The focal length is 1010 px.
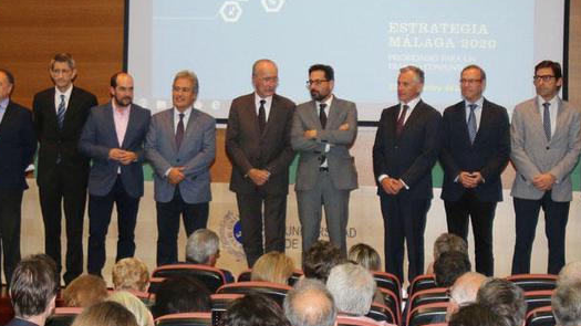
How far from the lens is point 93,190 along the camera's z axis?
7033 millimetres

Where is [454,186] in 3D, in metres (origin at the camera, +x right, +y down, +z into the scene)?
(1.13, 0.16, 6.97)

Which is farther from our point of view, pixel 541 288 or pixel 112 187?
pixel 112 187

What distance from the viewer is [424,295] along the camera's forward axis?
4918mm

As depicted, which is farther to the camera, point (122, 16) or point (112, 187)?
point (122, 16)

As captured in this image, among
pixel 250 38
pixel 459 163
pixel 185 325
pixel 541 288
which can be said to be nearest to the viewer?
pixel 185 325

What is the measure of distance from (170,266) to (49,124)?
7.87 feet

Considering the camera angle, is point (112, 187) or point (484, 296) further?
point (112, 187)

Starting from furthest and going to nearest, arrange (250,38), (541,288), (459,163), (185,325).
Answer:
(250,38), (459,163), (541,288), (185,325)

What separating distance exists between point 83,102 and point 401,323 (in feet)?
10.3

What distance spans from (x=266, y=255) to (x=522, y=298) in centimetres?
153

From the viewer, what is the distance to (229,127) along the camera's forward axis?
284 inches

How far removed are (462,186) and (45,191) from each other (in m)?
2.90

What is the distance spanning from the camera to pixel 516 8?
7991 mm

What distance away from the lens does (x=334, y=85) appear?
821 cm

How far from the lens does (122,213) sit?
7.13 m

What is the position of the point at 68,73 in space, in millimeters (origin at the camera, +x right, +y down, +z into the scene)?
(-1577, -635, 7106)

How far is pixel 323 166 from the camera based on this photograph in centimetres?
714

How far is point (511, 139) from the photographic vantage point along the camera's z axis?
7050 millimetres

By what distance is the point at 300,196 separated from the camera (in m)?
7.21

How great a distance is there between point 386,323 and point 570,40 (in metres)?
4.71

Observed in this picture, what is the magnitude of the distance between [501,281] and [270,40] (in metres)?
4.77

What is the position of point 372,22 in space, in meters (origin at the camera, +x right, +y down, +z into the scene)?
(0.66, -1.13, 8.16)
